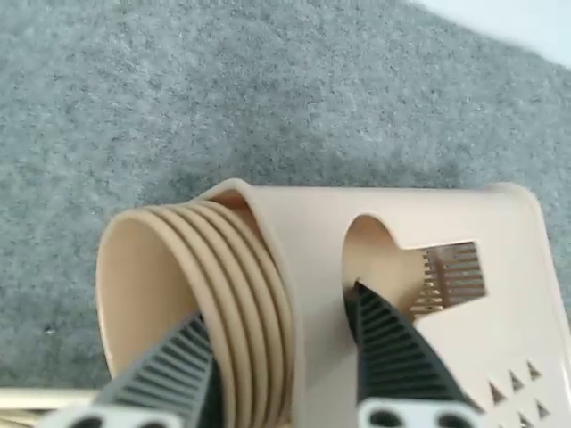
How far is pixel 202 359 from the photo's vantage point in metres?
0.092

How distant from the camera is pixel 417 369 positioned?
8.5cm

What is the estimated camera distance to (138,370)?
0.284ft

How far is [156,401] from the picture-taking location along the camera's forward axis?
80 millimetres

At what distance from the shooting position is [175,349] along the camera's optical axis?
3.66 inches

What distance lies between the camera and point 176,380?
3.35 inches

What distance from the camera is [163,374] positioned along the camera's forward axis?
8.6cm

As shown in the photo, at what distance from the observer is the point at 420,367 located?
8.5 cm

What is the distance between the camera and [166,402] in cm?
8.0

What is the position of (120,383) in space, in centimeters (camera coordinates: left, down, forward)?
(3.1, 3.5, 8.3)
